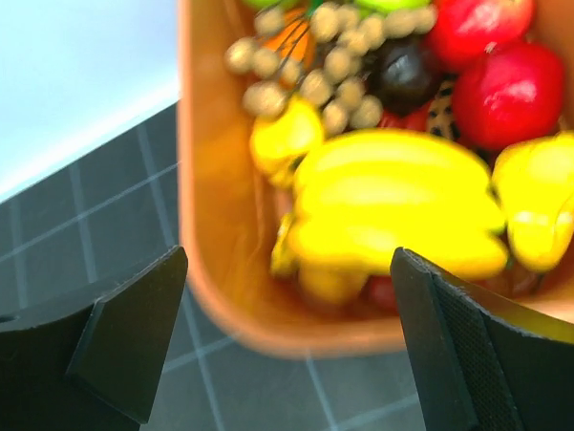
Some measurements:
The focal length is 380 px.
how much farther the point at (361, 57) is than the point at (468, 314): 20.4 centimetres
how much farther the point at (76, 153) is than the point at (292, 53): 18.7 centimetres
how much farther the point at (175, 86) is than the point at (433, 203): 23.0 centimetres
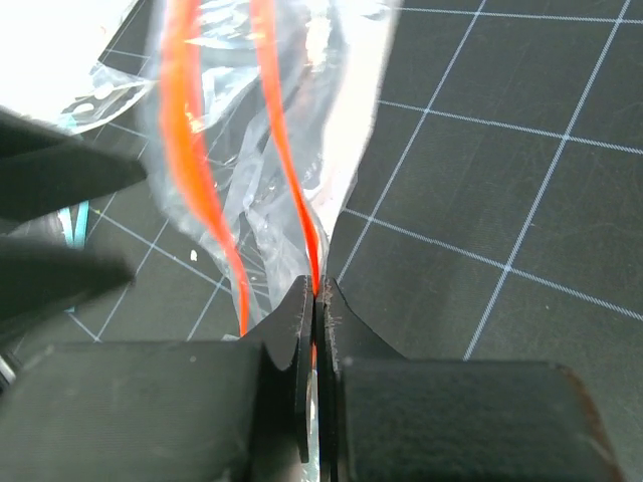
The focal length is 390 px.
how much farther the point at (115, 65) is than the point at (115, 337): 18.4 centimetres
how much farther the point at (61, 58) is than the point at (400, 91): 24.7 centimetres
